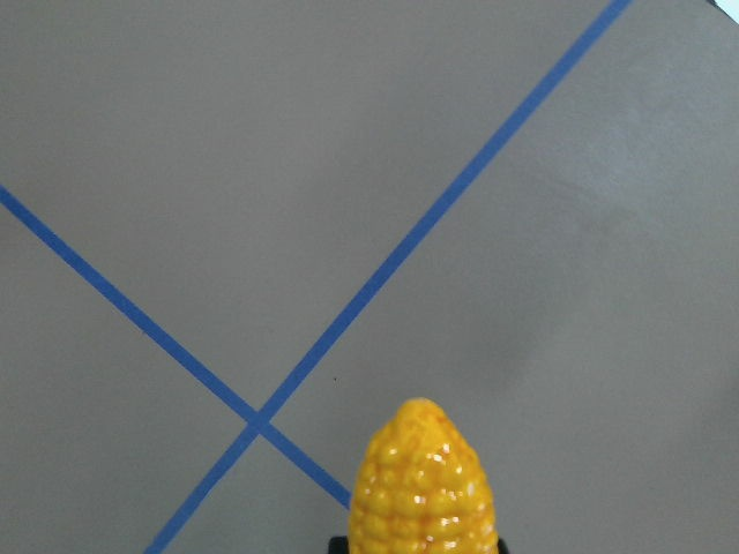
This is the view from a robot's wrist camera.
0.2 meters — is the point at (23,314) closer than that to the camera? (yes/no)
no
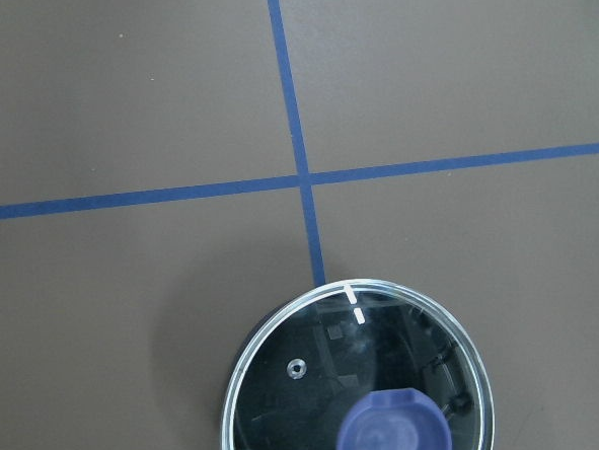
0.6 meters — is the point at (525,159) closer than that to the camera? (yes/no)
yes
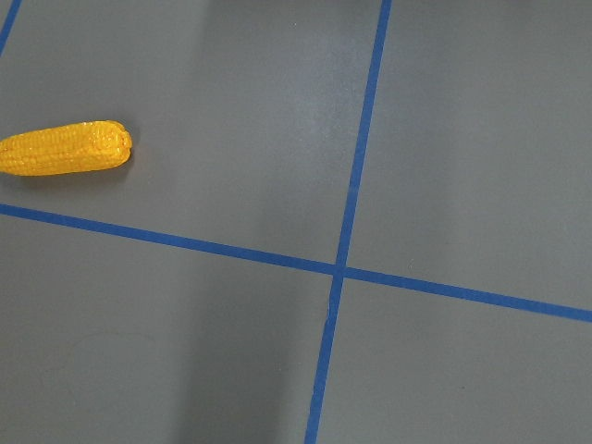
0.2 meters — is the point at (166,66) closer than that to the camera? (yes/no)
no
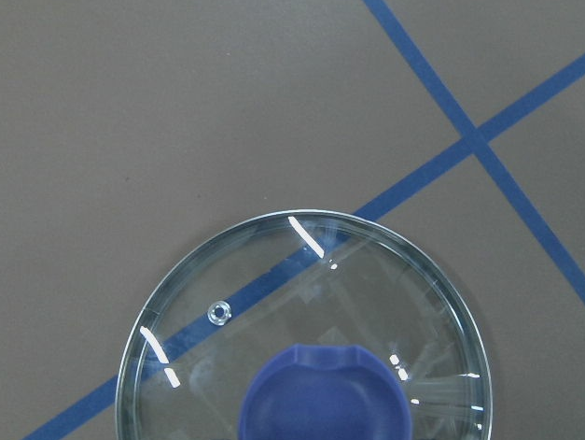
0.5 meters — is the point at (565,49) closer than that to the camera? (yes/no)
yes
